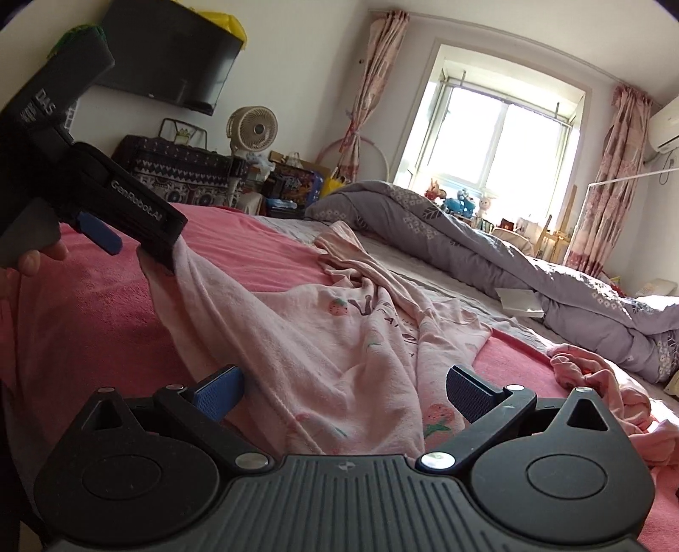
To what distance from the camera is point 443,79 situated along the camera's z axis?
2.789 metres

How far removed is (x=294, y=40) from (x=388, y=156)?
128.5cm

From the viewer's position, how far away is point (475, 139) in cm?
288.3

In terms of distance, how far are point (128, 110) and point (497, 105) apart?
3.318 metres

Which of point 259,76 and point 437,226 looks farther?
point 259,76

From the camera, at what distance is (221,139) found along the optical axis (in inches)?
68.55

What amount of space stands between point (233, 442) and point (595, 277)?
100.73 inches

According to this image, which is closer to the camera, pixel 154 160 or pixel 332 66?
pixel 154 160

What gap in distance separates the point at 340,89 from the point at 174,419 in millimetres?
3148

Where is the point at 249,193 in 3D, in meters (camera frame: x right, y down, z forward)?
(-0.606, -0.625, 1.866)

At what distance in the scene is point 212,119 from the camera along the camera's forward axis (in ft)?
5.240

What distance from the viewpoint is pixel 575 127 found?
2085mm

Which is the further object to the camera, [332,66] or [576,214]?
[332,66]

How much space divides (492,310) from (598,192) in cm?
194.3

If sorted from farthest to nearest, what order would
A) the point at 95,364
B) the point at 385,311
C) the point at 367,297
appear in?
1. the point at 367,297
2. the point at 385,311
3. the point at 95,364

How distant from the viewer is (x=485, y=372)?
0.355 metres

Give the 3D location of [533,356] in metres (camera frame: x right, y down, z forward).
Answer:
(0.351, 0.119, 0.517)

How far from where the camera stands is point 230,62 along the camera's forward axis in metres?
1.372

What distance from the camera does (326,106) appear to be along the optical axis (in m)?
2.518

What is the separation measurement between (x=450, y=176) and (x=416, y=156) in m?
0.417

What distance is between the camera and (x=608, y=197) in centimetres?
170.3

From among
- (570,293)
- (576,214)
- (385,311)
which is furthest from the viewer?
(576,214)

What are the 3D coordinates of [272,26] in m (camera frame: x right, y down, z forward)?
(-0.502, -1.810, 1.553)
